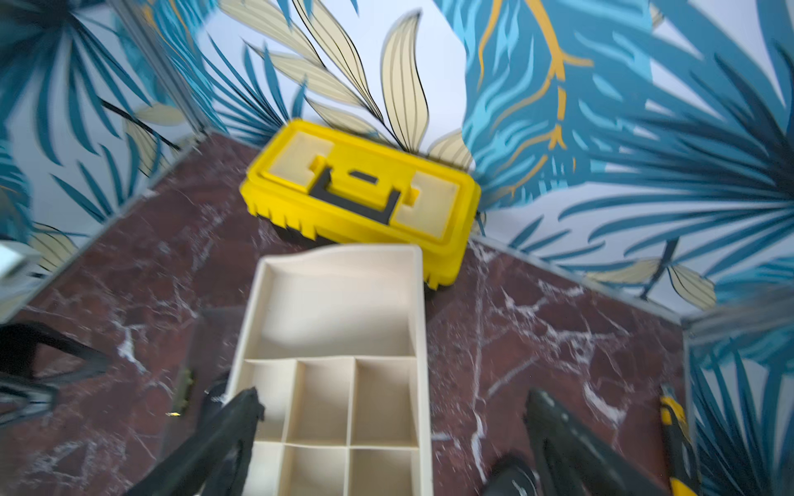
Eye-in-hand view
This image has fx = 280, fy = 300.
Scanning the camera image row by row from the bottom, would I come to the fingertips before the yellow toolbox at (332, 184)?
Yes.
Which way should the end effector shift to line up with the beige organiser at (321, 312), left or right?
Left.
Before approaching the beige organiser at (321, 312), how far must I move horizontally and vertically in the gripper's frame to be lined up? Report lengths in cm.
Left by 7.1 centimetres; down by 9.4 centimetres.
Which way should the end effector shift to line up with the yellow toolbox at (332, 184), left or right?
Left.
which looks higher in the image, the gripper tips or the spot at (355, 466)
The gripper tips.
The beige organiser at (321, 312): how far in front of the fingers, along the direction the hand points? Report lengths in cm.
15.9 centimetres.
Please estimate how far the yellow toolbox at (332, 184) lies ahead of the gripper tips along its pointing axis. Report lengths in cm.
36.5 centimetres.
